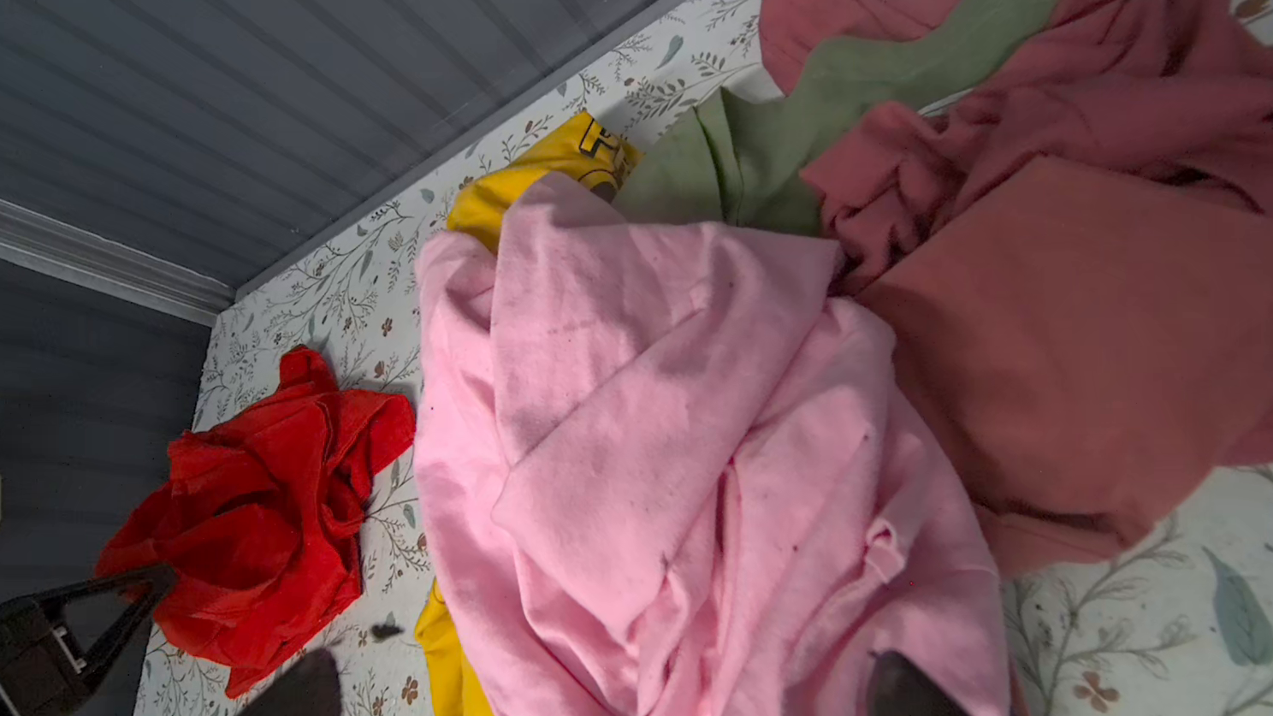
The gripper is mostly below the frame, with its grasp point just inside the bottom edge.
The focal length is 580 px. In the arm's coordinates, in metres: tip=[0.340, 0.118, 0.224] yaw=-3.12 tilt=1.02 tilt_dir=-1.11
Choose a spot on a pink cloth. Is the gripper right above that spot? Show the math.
Pink cloth: at (699, 510)
Spot straight below the gripper: (778, 656)
Gap right in the picture ≈ -0.027 m
Gap up in the picture ≈ 0.043 m
Picture right, in the arm's axes = (cos(yaw), sin(yaw)) = (cos(-3.12), sin(-3.12)) = (-1.000, -0.022)
Picture up, in the arm's axes = (-sin(yaw), cos(yaw)) = (0.022, -1.000)
Move = gap right × picture right + gap up × picture up = -0.027 × (-1.000, -0.022) + 0.043 × (0.022, -1.000) = (0.028, -0.042) m
New position = tip + move = (0.340, 0.118) + (0.028, -0.042) = (0.368, 0.076) m
Length of the move = √(0.028² + (-0.042)²) = 0.050 m
Lined up (within 0.02 m)? 0.050 ≥ 0.02, so no
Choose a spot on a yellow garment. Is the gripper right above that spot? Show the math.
Yellow garment: at (579, 150)
Spot straight below the gripper: (778, 656)
Gap right in the picture ≈ -0.099 m
Gap up in the picture ≈ 0.248 m
Picture right, in the arm's axes = (cos(yaw), sin(yaw)) = (cos(-3.12), sin(-3.12)) = (-1.000, -0.022)
Picture up, in the arm's axes = (-sin(yaw), cos(yaw)) = (0.022, -1.000)
Move = gap right × picture right + gap up × picture up = -0.099 × (-1.000, -0.022) + 0.248 × (0.022, -1.000) = (0.104, -0.246) m
New position = tip + move = (0.340, 0.118) + (0.104, -0.246) = (0.444, -0.128) m
Length of the move = √(0.104² + (-0.246)²) = 0.267 m
Lined up (within 0.02 m)? 0.267 ≥ 0.02, so no
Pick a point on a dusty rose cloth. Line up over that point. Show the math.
Dusty rose cloth: at (1116, 82)
Spot straight below the gripper: (778, 656)
Gap right in the picture ≈ 0.119 m
Gap up in the picture ≈ 0.151 m
Picture right, in the arm's axes = (cos(yaw), sin(yaw)) = (cos(-3.12), sin(-3.12)) = (-1.000, -0.022)
Picture up, in the arm's axes = (-sin(yaw), cos(yaw)) = (0.022, -1.000)
Move = gap right × picture right + gap up × picture up = 0.119 × (-1.000, -0.022) + 0.151 × (0.022, -1.000) = (-0.116, -0.154) m
New position = tip + move = (0.340, 0.118) + (-0.116, -0.154) = (0.224, -0.036) m
Length of the move = √((-0.116)² + (-0.154)²) = 0.193 m
Lined up already (within 0.02 m)? 0.193 ≥ 0.02, so no
